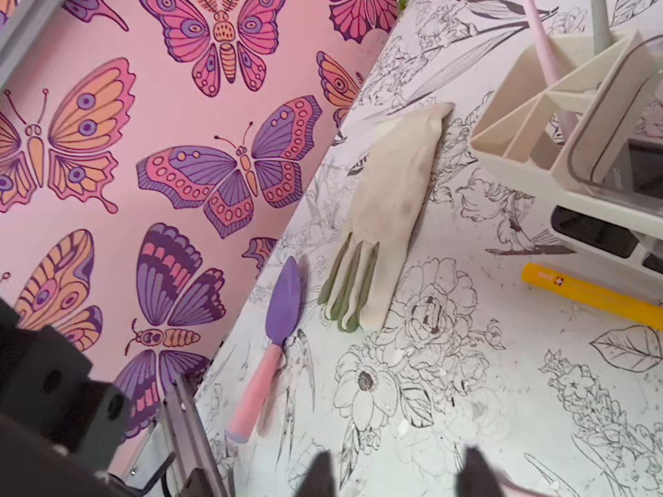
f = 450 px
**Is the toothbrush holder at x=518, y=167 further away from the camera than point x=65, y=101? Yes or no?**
No.

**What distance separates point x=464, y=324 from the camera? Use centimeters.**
35.4 centimeters.

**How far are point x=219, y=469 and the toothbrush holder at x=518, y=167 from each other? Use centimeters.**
48.7 centimeters.

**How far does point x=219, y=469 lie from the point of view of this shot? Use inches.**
22.1 inches.

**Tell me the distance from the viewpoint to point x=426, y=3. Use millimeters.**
653 millimeters.

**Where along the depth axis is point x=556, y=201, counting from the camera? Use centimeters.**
21.7 centimeters.

